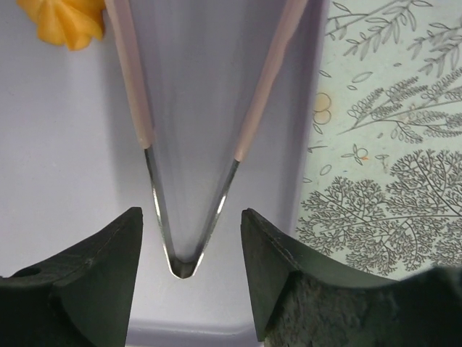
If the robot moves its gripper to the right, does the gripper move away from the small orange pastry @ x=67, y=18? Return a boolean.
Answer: True
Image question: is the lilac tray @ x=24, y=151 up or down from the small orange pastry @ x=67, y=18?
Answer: Down
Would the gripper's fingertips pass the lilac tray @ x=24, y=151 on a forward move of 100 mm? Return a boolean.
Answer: True
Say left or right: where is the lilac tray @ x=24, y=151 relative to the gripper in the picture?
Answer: Left
